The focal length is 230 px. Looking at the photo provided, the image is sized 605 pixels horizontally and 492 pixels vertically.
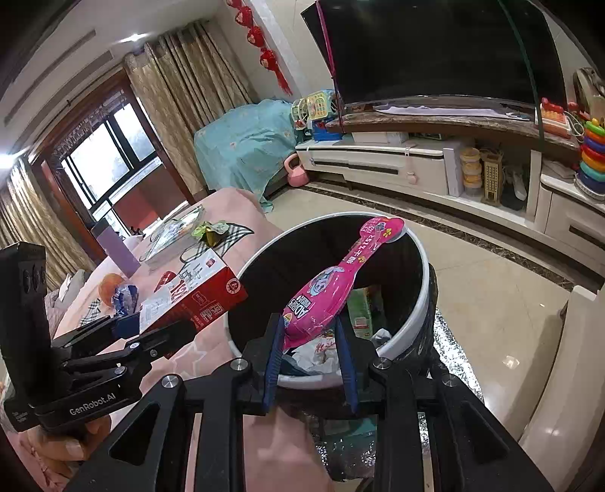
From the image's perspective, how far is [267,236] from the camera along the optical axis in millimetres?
428

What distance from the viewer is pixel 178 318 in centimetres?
14.3

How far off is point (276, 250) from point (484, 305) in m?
0.681

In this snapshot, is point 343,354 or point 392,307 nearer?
point 343,354

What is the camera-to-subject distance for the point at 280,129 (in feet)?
5.099

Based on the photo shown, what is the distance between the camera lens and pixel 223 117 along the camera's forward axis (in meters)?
1.921

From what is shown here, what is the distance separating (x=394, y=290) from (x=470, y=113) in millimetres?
843

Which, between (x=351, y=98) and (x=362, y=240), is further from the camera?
(x=351, y=98)

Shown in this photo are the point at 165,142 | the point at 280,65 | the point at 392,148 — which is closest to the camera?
the point at 392,148

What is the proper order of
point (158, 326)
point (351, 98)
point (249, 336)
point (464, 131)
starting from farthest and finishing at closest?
point (351, 98), point (464, 131), point (249, 336), point (158, 326)

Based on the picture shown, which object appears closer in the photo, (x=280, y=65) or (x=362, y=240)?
(x=362, y=240)

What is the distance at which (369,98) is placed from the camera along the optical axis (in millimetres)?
1021

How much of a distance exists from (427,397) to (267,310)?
23.8 cm

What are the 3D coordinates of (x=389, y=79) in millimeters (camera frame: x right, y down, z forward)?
(403, -887, 833)

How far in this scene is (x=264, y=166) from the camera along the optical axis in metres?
1.621

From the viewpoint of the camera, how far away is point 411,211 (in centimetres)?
104.3

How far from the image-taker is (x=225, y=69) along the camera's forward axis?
5.958ft

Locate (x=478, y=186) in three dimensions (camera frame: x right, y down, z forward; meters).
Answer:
(0.695, -0.298, 0.724)

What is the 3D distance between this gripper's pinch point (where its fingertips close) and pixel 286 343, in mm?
17

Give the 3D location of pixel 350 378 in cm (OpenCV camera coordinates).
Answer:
(1.6, 4.4, 7.7)

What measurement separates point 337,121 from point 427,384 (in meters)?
1.353

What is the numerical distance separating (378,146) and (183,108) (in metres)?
2.089

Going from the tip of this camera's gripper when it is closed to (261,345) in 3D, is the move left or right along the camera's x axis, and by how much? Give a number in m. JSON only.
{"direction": "left", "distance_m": 0.020}

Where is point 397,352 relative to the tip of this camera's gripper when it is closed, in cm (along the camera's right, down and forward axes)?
(6.0, 2.6, 1.1)

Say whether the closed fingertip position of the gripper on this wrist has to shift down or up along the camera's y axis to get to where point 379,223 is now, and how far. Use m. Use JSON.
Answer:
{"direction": "up", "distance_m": 0.061}

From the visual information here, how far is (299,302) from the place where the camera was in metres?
0.128

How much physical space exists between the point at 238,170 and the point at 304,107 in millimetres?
673
